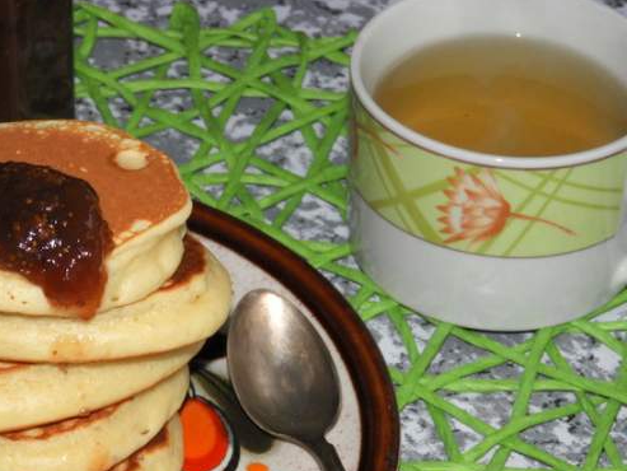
### The spoon bowl at [281, 368] from the surface at [569, 298], distance? Use a full sentence.
Taking depth into account, the spoon bowl at [281, 368] and the surface at [569, 298] are 99 mm apart.

### If I'm looking through this camera, how far away is the stack of pancakes? Use a full sentence.
The stack of pancakes is at a depth of 555 mm.

### Next: the surface at [90, 46] or the spoon bowl, which is closer to the camera? Use a full sentence.
Between the surface at [90, 46] and the spoon bowl, the lens is nearest to the spoon bowl.

### Estimate depth: the metal spoon. Use a full sentence.
In camera coordinates, the metal spoon has a depth of 603 mm.

### which one is more distant the pancake at [62, 332] or the surface at [266, 22]
Use a full sentence.
Between the pancake at [62, 332] and the surface at [266, 22], the greater distance from the camera belongs to the surface at [266, 22].

### Can you tell if the surface at [151, 276] is closer to the camera than the surface at [569, 298]?
Yes

### Measure how far the surface at [151, 276] and the metal spoon at [303, 420] are from each other. Use a full sentence.
Measured point to point, the surface at [151, 276] and the metal spoon at [303, 420] are 69 mm apart.

